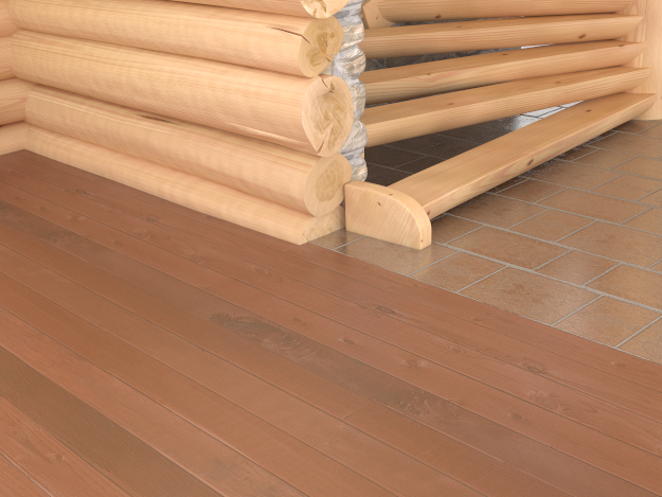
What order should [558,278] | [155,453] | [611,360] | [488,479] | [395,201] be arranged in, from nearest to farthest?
[488,479] < [155,453] < [611,360] < [558,278] < [395,201]

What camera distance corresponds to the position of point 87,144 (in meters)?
6.58

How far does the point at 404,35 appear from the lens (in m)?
6.51

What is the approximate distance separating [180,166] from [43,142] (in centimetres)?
166

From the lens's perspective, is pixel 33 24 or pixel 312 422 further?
pixel 33 24

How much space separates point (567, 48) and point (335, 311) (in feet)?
11.4

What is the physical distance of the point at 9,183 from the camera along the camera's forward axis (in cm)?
628

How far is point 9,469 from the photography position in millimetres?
3217

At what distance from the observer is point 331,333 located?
161 inches

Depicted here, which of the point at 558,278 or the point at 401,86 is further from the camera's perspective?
the point at 401,86

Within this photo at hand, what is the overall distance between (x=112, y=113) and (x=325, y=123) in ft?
6.60

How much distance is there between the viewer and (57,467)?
127 inches

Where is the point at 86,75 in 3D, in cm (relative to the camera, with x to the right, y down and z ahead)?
(-161, -114, 617)

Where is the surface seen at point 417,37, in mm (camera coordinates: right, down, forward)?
(594, -1446, 6535)

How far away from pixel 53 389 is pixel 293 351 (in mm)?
995

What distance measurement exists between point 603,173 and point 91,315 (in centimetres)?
335

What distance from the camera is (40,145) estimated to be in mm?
6904

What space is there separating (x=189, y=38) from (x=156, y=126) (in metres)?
0.80

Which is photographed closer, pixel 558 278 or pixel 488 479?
pixel 488 479

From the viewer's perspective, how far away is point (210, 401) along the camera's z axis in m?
3.60

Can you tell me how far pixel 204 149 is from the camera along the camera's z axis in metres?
5.54

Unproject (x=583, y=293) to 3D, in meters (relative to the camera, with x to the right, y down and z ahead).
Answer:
(1.16, 0.21, 4.37)

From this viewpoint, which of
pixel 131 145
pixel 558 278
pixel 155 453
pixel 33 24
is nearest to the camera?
pixel 155 453
